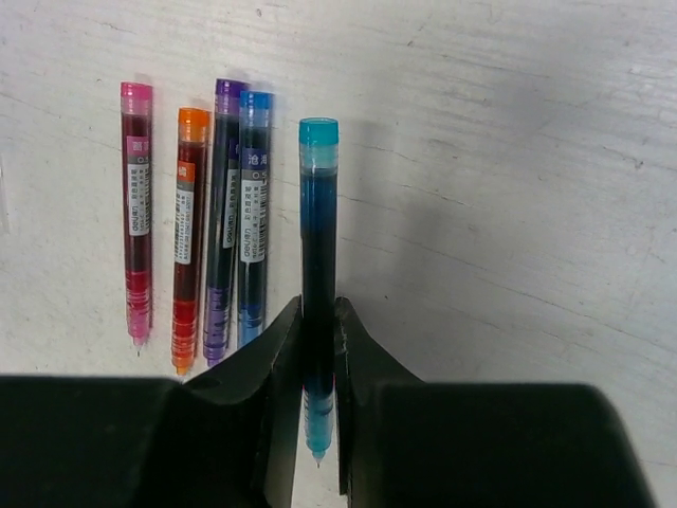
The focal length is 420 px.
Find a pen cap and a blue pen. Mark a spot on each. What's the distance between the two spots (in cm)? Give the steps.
Pen cap: pixel (134, 94), depth ≈ 15.1 cm
Blue pen: pixel (255, 103), depth ≈ 13.2 cm
Gap in the image plane ≈ 4.9 cm
Depth gap = 15.1 - 13.2 = 1.9 cm
Straight-line distance = √(gap in the image plane² + depth gap²) = √(4.9² + 1.9²) = 5.3 cm
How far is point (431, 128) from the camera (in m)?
0.120
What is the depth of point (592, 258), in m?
0.114
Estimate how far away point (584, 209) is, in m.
0.111
